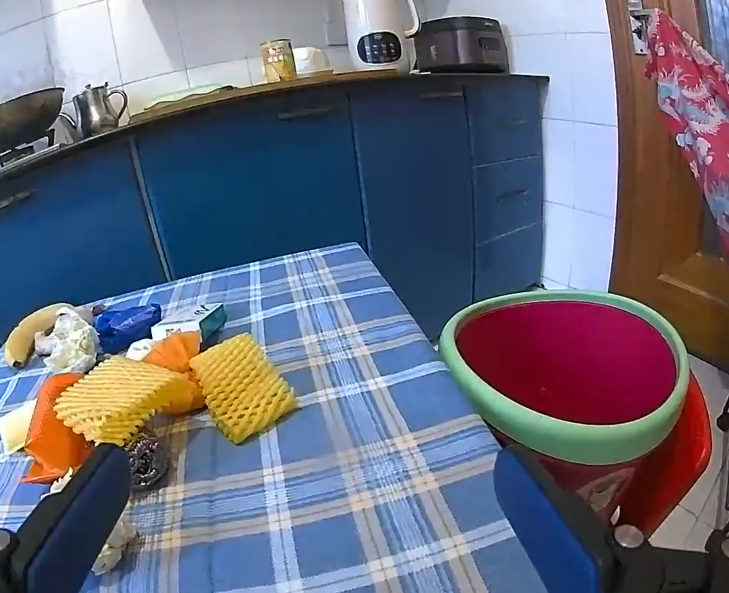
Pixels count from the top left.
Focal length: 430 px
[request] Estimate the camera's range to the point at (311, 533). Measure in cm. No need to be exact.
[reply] ~21 cm
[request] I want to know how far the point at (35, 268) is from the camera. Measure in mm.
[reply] ~618 mm
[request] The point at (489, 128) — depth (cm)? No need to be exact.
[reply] ~116 cm
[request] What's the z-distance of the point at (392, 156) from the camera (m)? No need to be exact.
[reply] ~1.00 m
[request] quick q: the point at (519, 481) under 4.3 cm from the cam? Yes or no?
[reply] No
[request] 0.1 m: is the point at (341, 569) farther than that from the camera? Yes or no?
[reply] Yes
